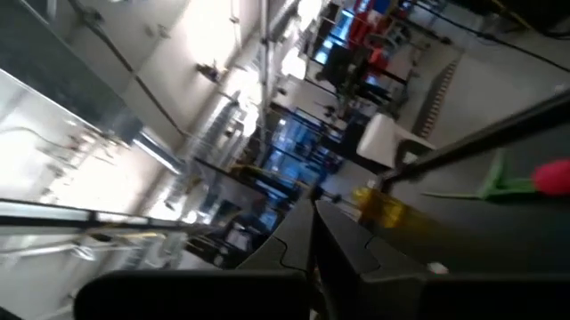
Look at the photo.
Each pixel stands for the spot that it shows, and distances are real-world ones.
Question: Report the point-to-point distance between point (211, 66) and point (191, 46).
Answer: About 61 cm.

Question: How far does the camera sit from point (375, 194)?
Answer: About 63 cm.

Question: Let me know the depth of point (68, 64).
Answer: About 218 cm.

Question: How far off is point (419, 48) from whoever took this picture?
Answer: About 506 cm.

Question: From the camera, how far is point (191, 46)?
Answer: About 404 cm.

